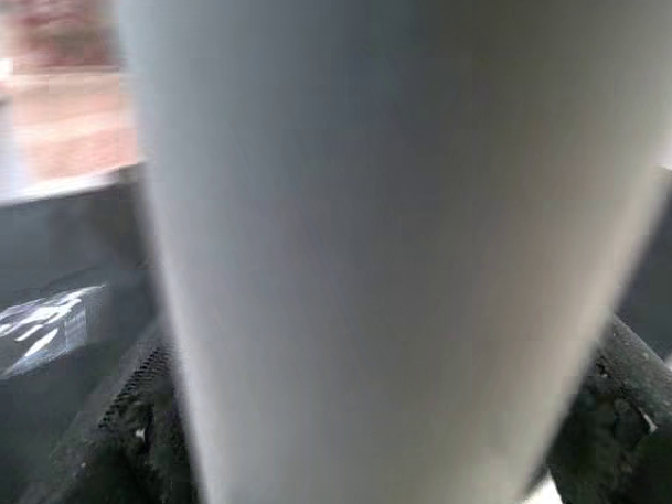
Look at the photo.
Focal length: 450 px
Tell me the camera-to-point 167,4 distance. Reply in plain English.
Looks like 4.2 cm.

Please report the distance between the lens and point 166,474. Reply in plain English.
Estimated at 6.5 cm.

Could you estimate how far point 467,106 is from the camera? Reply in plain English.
Close to 4.2 cm.

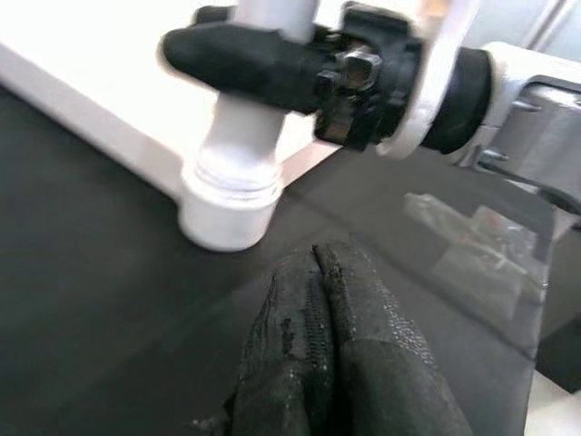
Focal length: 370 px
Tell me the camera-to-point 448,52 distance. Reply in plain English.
Looks like 12.6 cm.

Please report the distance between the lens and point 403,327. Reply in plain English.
Estimated at 6.5 cm.

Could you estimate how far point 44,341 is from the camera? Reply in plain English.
Close to 15.2 cm.

